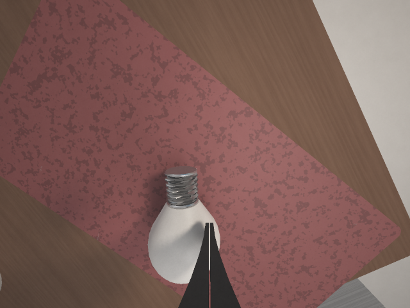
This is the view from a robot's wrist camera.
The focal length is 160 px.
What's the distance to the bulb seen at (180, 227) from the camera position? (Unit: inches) The bulb seen at (180, 227) sits about 4.5 inches away.
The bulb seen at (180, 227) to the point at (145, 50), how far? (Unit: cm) 14.6 centimeters or so.
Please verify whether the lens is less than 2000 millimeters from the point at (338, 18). yes
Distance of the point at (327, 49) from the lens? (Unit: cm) The camera is 13.4 centimeters from the point at (327, 49).
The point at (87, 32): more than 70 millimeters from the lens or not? yes
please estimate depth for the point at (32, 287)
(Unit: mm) Somewhere near 189 millimeters.
